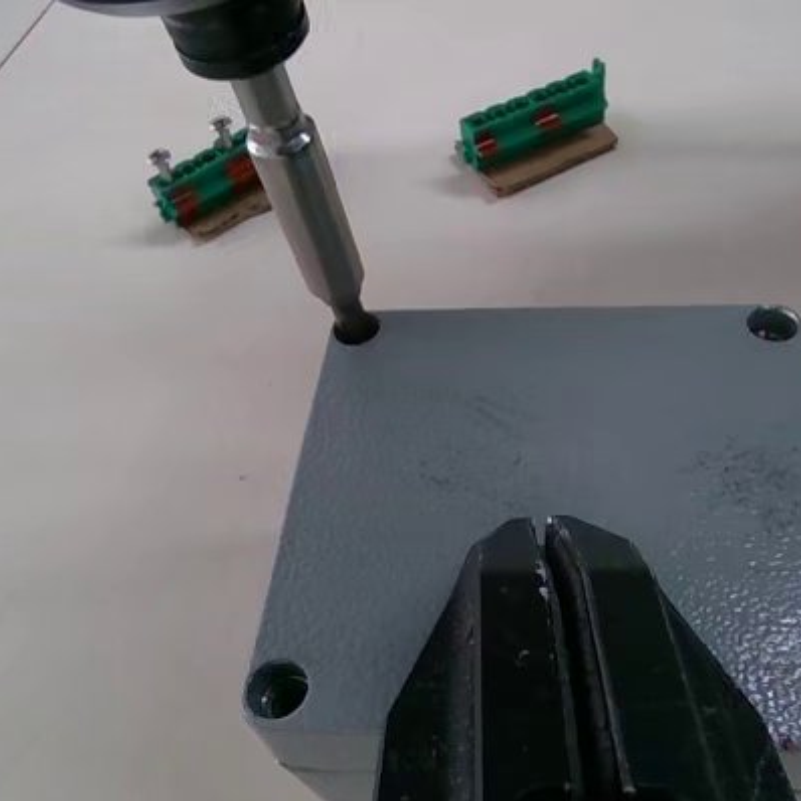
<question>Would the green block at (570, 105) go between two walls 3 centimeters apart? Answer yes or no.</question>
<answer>yes</answer>
